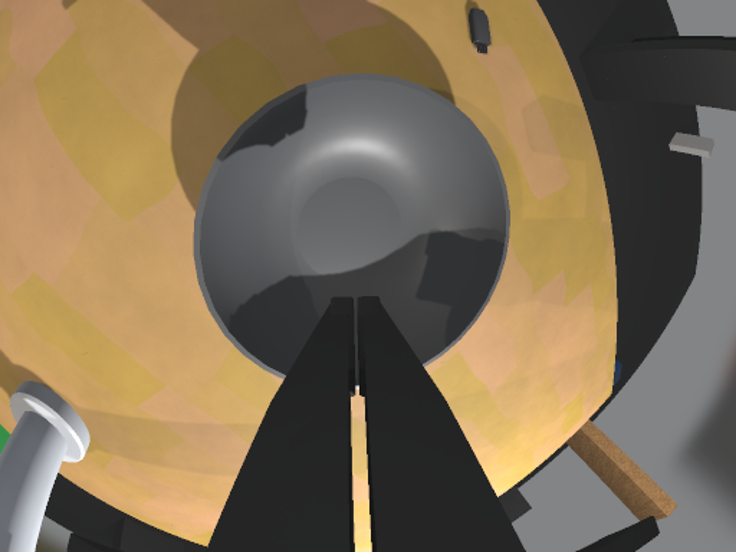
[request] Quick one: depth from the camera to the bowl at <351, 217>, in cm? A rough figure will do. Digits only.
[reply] 17
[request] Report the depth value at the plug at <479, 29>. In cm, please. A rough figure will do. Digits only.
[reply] 14
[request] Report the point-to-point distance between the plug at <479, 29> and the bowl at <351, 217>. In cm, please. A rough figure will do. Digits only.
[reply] 15
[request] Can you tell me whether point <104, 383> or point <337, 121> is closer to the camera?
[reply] point <337, 121>
